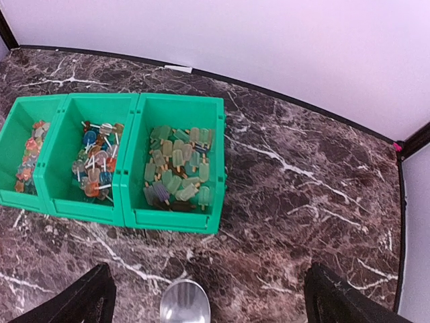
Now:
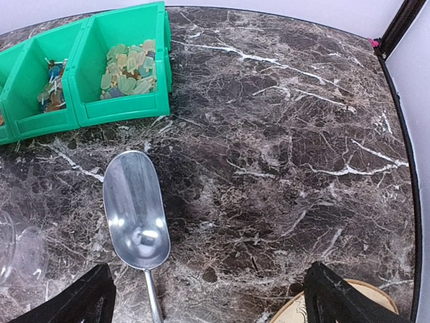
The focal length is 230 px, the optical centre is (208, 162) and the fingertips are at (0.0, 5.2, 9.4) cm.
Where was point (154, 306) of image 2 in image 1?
out of view
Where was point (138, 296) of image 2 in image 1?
out of view
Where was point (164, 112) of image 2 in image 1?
[213, 232]
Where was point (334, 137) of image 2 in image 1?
[344, 257]
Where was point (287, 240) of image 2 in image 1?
out of view
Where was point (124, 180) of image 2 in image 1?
[177, 300]
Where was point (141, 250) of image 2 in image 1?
out of view
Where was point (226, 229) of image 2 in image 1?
out of view
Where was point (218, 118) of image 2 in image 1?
[255, 236]
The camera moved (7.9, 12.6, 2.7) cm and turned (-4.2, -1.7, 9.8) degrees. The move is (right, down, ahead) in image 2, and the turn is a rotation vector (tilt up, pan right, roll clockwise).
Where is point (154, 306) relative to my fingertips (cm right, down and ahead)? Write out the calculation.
In image 1: out of view, so can't triangulate
Depth ≈ 19.5 cm
Right of the camera ≈ -5.4 cm
Down from the camera ≈ 14.4 cm
From the fingertips = (right, down, depth) - fingertips = (-5.4, 14.4, 19.5) - (0.0, 5.2, 9.4) = (-5.4, 9.2, 10.1) cm
Between the fingers? no
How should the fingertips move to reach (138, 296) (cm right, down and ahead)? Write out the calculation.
In image 1: out of view, so can't triangulate
Depth ≈ 21.5 cm
Right of the camera ≈ -7.7 cm
Down from the camera ≈ 14.7 cm
From the fingertips = (right, down, depth) - fingertips = (-7.7, 14.7, 21.5) - (0.0, 5.2, 9.4) = (-7.7, 9.5, 12.1) cm
Between the fingers? no
